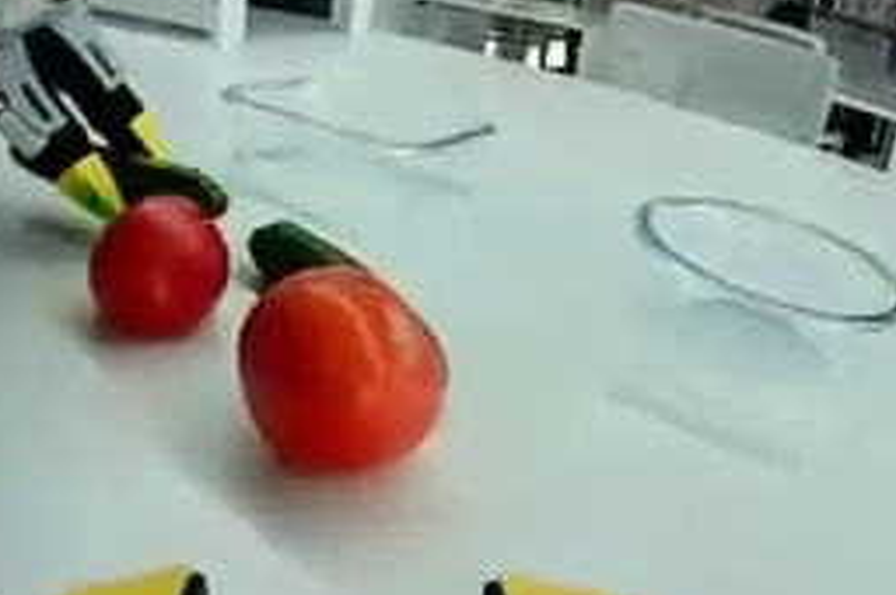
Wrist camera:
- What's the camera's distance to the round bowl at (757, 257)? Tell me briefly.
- About 43.4 cm from the camera.
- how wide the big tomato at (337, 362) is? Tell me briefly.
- The big tomato at (337, 362): about 7.5 cm.
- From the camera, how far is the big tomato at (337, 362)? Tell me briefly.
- It's 24.7 cm away.
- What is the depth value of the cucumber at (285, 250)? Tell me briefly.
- Roughly 40.0 cm from the viewpoint.
